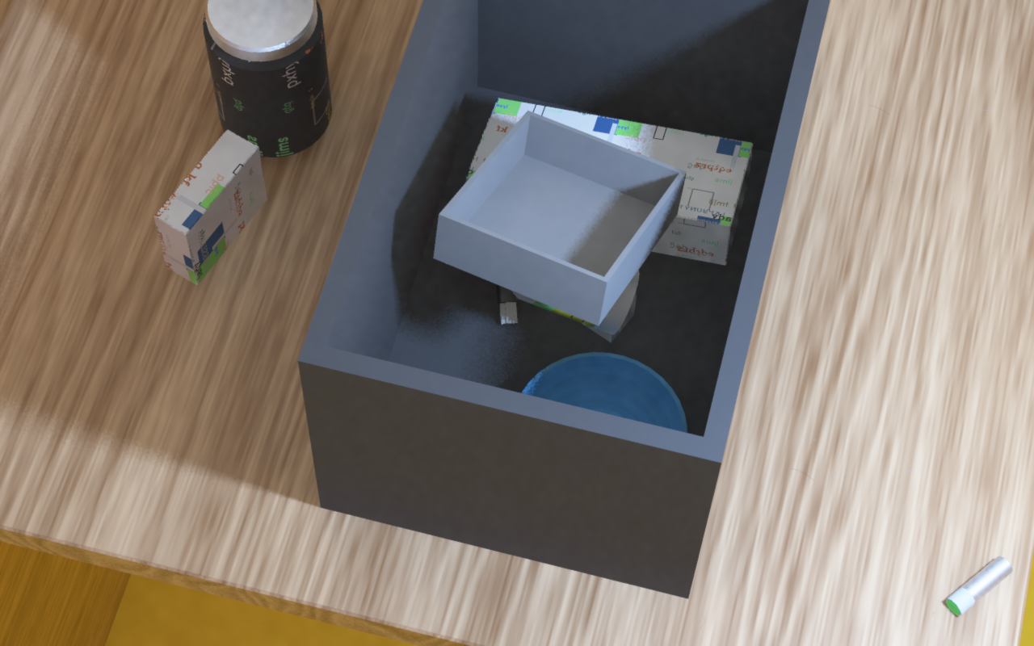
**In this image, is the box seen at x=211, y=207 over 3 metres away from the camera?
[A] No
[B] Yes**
A

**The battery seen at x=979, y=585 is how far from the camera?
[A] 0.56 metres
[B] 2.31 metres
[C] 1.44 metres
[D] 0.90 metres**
C

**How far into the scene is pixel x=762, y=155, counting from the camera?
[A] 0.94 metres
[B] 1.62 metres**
B

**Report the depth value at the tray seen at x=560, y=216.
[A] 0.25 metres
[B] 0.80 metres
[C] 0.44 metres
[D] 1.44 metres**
D

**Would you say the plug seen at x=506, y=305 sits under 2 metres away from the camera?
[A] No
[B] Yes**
B

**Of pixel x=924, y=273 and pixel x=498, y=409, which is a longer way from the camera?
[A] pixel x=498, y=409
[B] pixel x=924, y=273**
B

